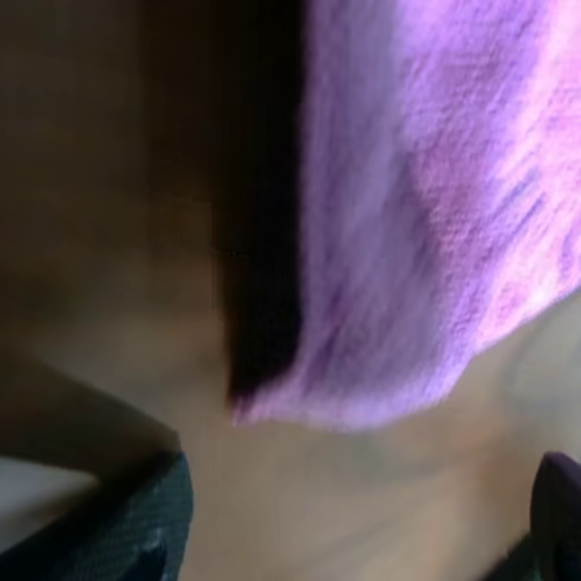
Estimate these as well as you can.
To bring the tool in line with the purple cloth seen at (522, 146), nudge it right.
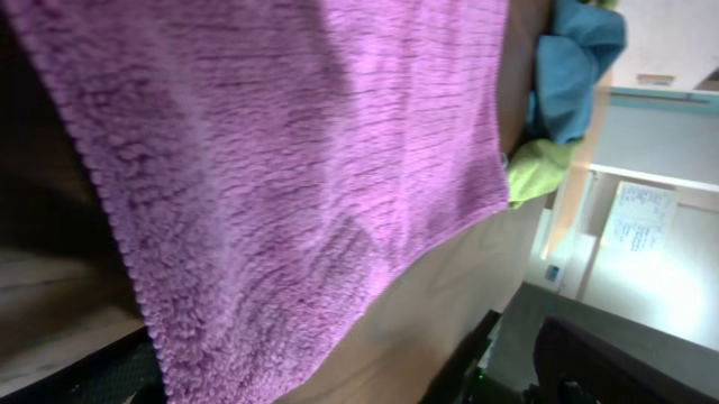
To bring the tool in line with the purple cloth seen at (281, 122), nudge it left.
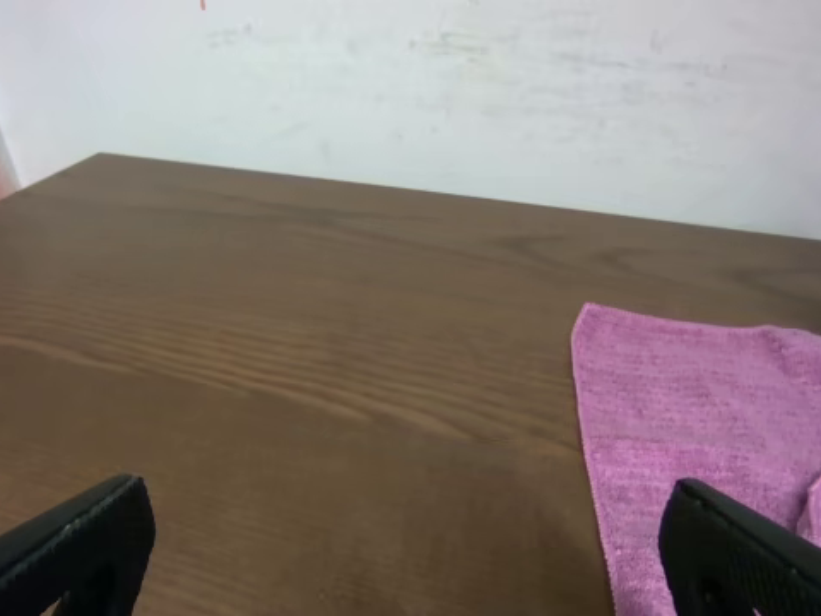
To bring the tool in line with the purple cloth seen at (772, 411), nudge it right.
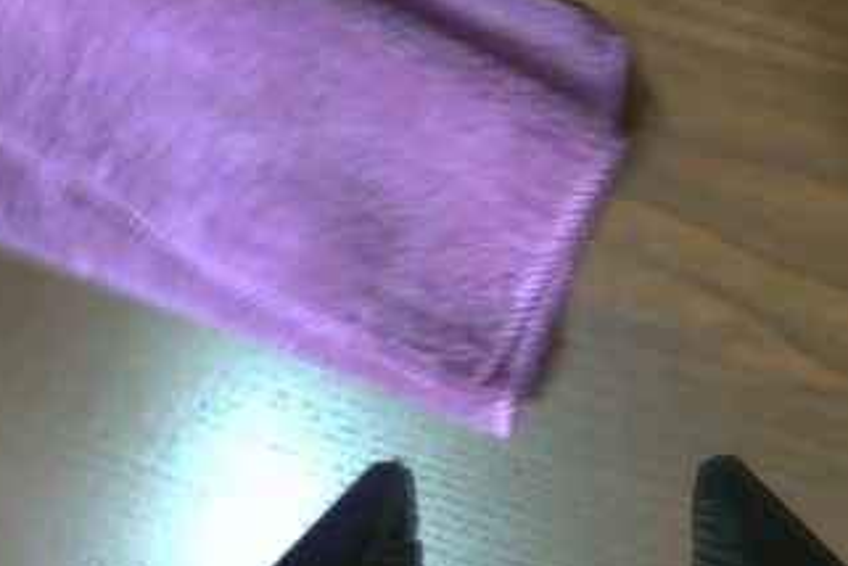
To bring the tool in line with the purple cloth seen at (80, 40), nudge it left.
